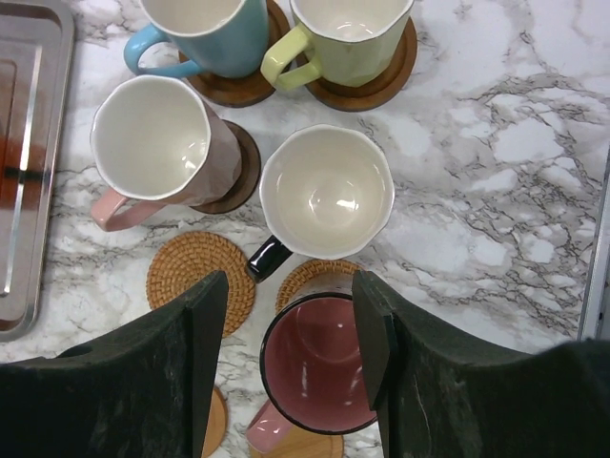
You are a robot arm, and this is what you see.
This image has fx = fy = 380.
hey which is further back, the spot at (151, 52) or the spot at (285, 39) The spot at (151, 52)
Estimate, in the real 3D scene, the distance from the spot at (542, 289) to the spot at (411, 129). 18.5 cm
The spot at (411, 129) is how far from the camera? 34.3 cm
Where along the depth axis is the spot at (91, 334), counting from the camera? 37.5 cm
